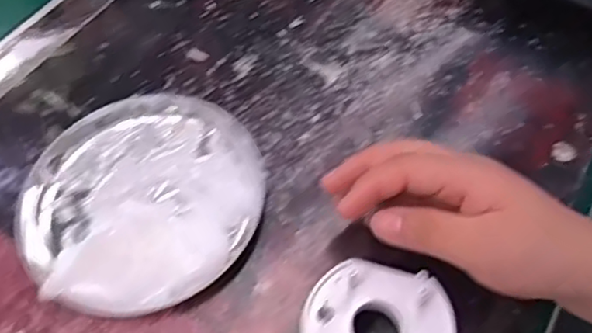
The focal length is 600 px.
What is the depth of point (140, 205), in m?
0.323
